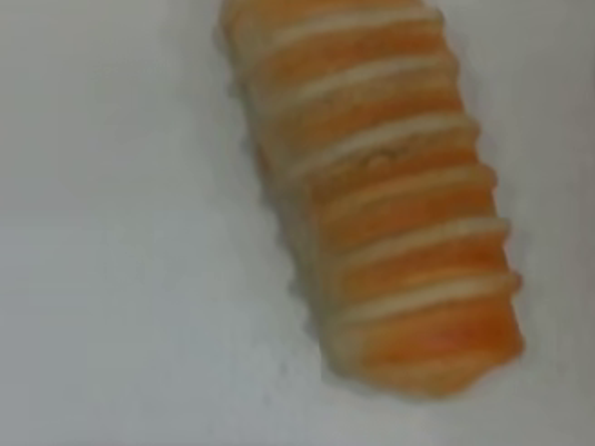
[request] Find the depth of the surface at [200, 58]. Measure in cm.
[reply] 35.6 centimetres
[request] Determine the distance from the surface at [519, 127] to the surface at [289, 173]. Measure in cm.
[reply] 8.6 centimetres
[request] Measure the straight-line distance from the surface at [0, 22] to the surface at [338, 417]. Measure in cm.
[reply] 15.9 centimetres
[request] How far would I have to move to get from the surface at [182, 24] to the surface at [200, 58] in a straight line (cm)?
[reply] 1.3 centimetres
